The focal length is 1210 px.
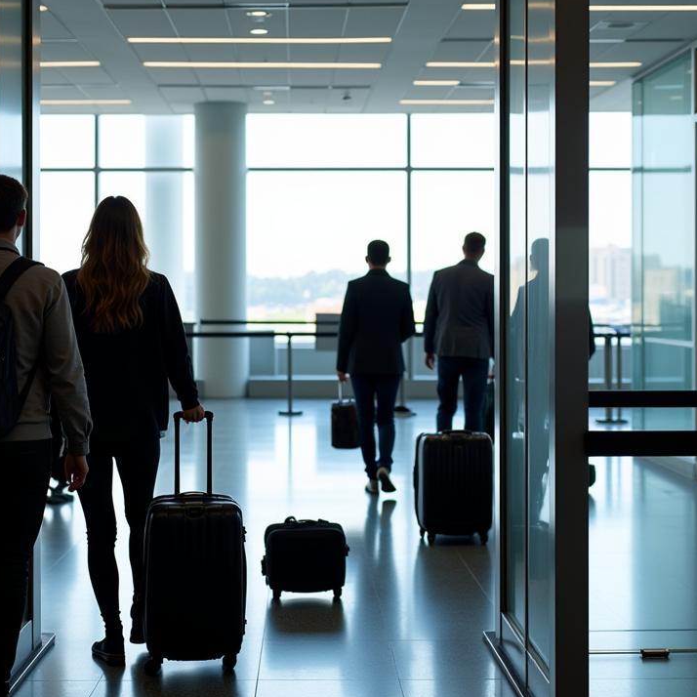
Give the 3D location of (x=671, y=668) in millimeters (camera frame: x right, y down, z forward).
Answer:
(1251, 1241, 4752)

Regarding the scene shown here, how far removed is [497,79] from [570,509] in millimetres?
1931

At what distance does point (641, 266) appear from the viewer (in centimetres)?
1113

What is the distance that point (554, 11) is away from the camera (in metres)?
3.86

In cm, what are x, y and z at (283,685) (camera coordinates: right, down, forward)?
(-24, 124, 445)

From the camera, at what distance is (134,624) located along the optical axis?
498 centimetres

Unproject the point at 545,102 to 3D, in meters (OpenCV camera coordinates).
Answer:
(0.66, -0.83, 4.11)

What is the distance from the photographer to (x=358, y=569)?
634 centimetres

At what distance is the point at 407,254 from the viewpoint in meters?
17.9

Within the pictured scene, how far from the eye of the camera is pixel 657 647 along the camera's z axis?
16.4 feet

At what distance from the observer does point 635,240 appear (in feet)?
37.0

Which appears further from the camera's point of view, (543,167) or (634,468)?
(634,468)

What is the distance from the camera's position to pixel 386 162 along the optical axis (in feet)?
58.3

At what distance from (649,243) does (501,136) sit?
638 centimetres

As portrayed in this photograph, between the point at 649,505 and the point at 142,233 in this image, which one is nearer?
the point at 142,233

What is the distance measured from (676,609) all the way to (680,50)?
6115 millimetres

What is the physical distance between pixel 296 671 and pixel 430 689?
0.55m

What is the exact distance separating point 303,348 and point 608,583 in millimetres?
11342

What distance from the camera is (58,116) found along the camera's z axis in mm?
17471

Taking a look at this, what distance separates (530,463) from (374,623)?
1.36m

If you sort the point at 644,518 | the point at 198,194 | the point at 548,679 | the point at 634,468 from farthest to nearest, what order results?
the point at 198,194
the point at 634,468
the point at 644,518
the point at 548,679

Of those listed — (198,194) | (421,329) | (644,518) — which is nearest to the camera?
(644,518)

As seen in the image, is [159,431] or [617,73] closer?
[159,431]
